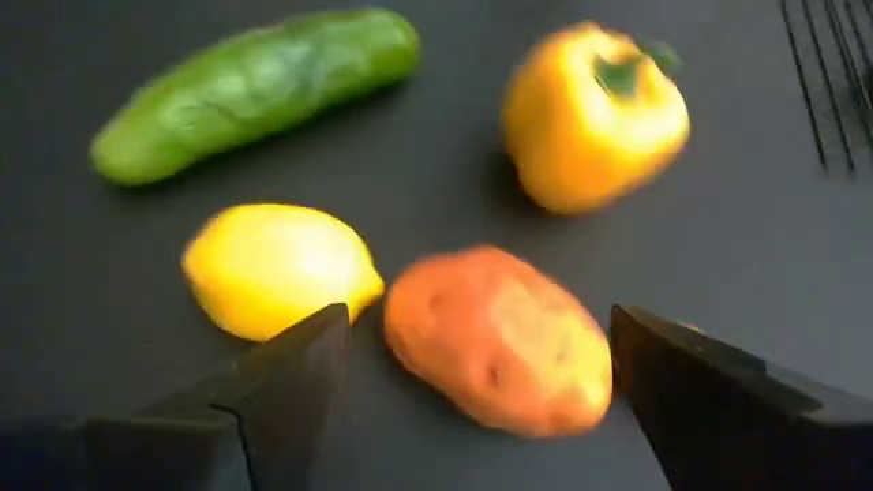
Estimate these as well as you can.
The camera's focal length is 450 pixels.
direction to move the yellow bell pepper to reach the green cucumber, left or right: left
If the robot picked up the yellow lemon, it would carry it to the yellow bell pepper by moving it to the right in the frame.
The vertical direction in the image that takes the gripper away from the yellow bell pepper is down.
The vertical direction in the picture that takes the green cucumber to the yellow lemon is down.
